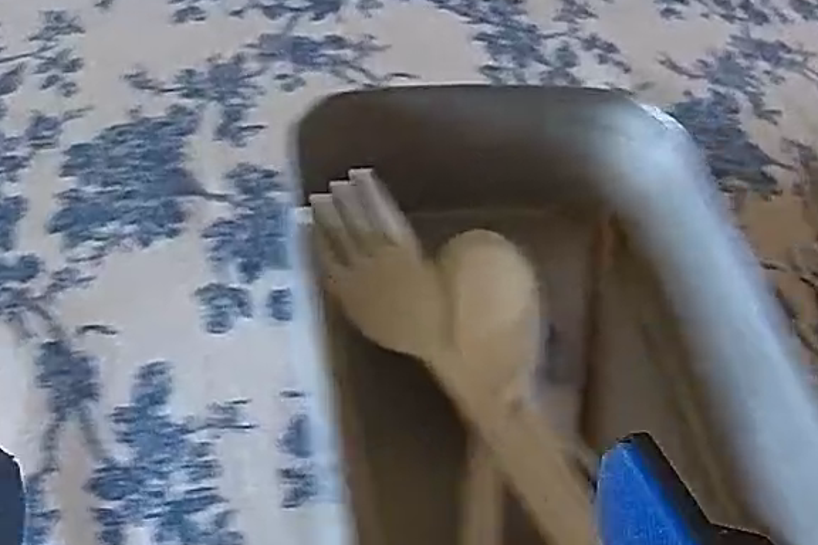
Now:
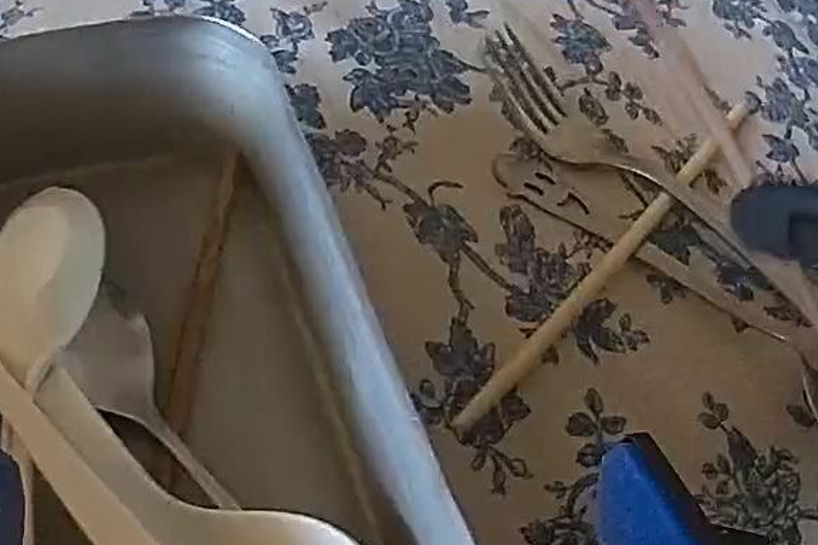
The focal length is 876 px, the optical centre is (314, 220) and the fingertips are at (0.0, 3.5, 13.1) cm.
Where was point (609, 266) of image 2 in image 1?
out of view
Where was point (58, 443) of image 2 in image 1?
[535, 468]
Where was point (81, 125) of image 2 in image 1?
[490, 172]
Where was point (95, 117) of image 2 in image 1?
[505, 167]
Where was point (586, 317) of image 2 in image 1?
out of view
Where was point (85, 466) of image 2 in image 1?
[559, 489]
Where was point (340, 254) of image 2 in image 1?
[765, 322]
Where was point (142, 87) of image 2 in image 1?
[553, 147]
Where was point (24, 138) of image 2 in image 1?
[435, 175]
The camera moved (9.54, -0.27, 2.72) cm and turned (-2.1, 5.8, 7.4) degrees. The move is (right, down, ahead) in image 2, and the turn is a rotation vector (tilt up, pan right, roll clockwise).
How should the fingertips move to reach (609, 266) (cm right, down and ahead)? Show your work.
In image 1: out of view, so can't triangulate
Estimated depth ≈ 25.3 cm
Right of the camera ≈ 8.9 cm
Down from the camera ≈ 1.4 cm
Offset = (right, down, depth) - fingertips = (8.9, 1.4, 25.3) - (0.0, 3.5, 13.1) = (8.9, -2.1, 12.2) cm
Between the fingers? no
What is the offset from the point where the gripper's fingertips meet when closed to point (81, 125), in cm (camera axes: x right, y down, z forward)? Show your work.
In image 1: (490, 172)
Lens distortion: small
Without the rotation = (490, 172) rotated by (2.1, -5.8, -7.4) degrees = (390, 124)
Parallax in x = 390 - 81 = 309 px
Pixels from centre = 390 - 314 = 76 px
Depth = (focal length * move right - pixels from centre * move ahead) / parallax = (876 * 9.54 - 76 * 2.72) / 309 = (8357.04 - 206.72) / 309 = 8150.32 / 309 = 26.4 cm
Right of the camera ≈ -7.2 cm
Down from the camera ≈ -3.0 cm
Offset = (right, down, depth) - fingertips = (-7.2, -3.0, 26.4) - (0.0, 3.5, 13.1) = (-7.2, -6.5, 13.3) cm
Between the fingers? no
